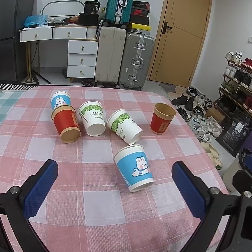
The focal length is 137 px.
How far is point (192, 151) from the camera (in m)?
0.417
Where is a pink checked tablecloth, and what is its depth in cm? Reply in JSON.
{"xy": [95, 204], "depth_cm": 25.3}
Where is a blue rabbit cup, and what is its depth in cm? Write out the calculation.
Pixel: (135, 168)
Opposite edges: (120, 174), (147, 161)
Size in pixels = sqrt((147 - 120)^2 + (174 - 161)^2) = 30 px
Real size ≈ 6.6 cm
Depth = focal length * real size / size in pixels = 137 * 6.6 / 30 = 30.1 cm
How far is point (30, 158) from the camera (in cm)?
30.8
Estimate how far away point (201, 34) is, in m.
2.156
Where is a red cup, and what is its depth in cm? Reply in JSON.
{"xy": [66, 124], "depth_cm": 36.1}
